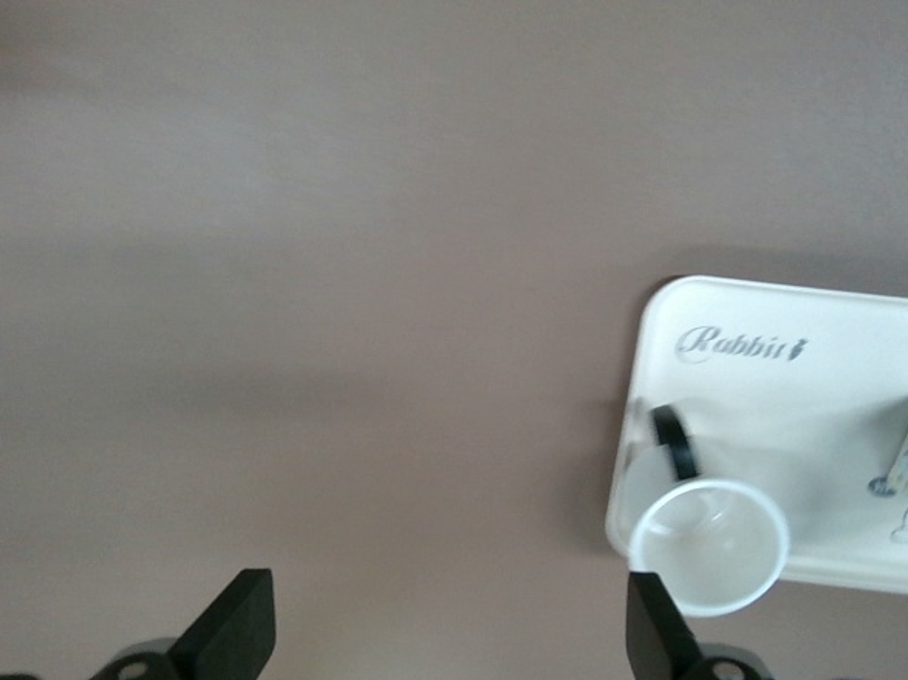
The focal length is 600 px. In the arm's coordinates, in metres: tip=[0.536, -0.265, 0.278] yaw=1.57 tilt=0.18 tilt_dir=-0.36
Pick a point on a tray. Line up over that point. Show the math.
Tray: at (797, 385)
Spot straight below the gripper: (498, 363)
Offset right in the image ≈ 0.213 m
Offset up in the image ≈ -0.016 m
Image right, in the arm's axes = (cos(yaw), sin(yaw)) = (cos(1.57), sin(1.57)) = (0.001, 1.000)
Image up, in the arm's axes = (-sin(yaw), cos(yaw)) = (-1.000, 0.001)
Move = offset right · image right + offset up · image up = 0.213 · (0.001, 1.000) + (-0.016) · (-1.000, 0.001) = (0.016, 0.213) m
Goal = tip + move = (0.536, -0.265) + (0.016, 0.213) = (0.552, -0.052) m
Distance to move = √(0.016² + 0.213²) = 0.214 m
Lined up already (within 0.02 m)? 0.214 ≥ 0.02, so no
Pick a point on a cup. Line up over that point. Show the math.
Cup: at (710, 533)
Spot straight below the gripper: (498, 363)
Offset right in the image ≈ 0.161 m
Offset up in the image ≈ -0.134 m
Image right, in the arm's axes = (cos(yaw), sin(yaw)) = (cos(1.57), sin(1.57)) = (0.001, 1.000)
Image up, in the arm's axes = (-sin(yaw), cos(yaw)) = (-1.000, 0.001)
Move = offset right · image right + offset up · image up = 0.161 · (0.001, 1.000) + (-0.134) · (-1.000, 0.001) = (0.134, 0.161) m
Goal = tip + move = (0.536, -0.265) + (0.134, 0.161) = (0.670, -0.104) m
Distance to move = √(0.134² + 0.161²) = 0.209 m
Lined up already (within 0.02 m)? 0.209 ≥ 0.02, so no
